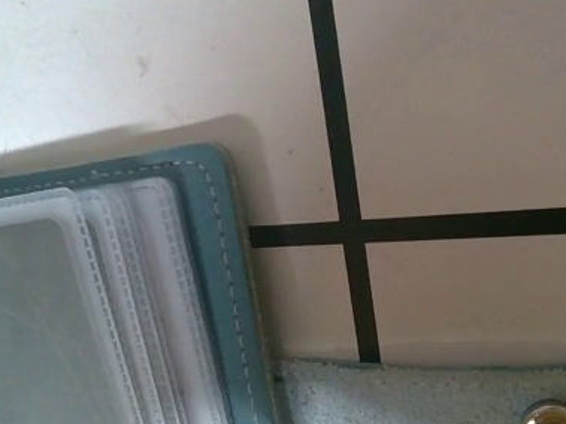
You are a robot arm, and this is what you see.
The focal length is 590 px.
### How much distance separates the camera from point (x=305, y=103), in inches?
Roughly 3.8in

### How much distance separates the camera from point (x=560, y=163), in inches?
Roughly 3.2in

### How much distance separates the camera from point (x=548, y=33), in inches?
Roughly 3.1in

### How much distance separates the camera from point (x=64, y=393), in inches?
Roughly 5.1in

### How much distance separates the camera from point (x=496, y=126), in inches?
Roughly 3.3in

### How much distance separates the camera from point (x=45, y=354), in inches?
Roughly 5.1in

